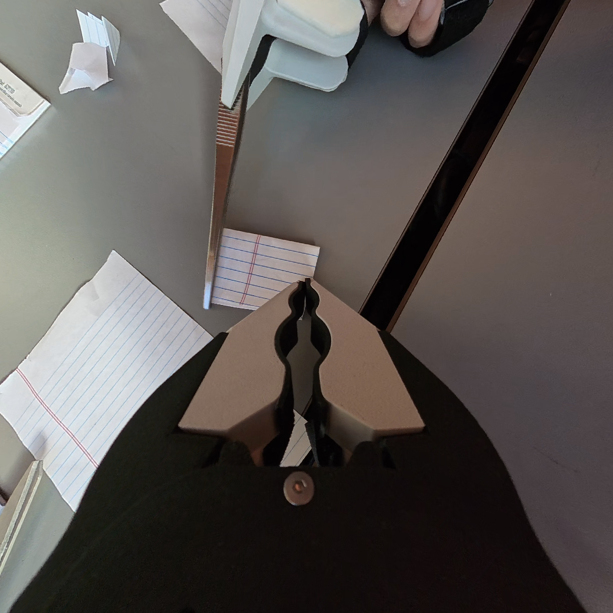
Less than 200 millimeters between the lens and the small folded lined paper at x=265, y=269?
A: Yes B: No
A
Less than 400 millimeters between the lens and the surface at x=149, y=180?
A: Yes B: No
A
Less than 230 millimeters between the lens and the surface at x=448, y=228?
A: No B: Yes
B
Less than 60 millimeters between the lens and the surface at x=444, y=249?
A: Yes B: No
B
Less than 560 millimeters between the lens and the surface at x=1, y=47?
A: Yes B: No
A
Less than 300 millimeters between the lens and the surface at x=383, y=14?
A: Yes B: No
A
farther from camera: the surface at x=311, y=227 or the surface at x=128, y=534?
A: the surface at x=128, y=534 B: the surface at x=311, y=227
B
